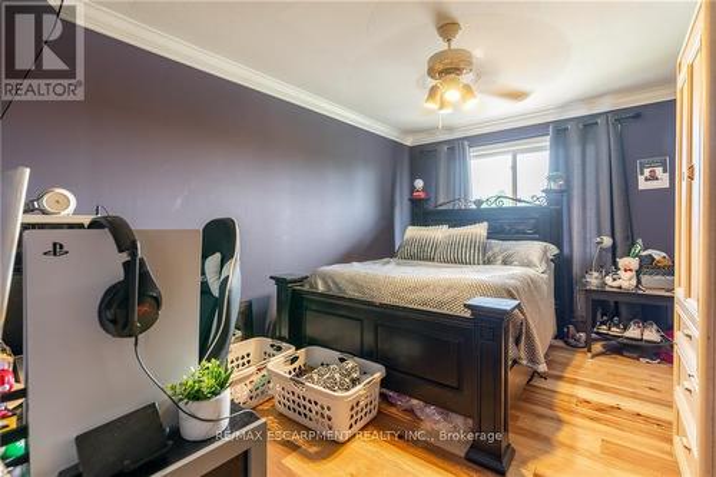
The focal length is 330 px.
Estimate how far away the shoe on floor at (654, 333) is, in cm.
264.0
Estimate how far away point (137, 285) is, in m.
0.548
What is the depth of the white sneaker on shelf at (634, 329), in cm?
269.5
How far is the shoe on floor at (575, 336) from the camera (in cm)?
305.3
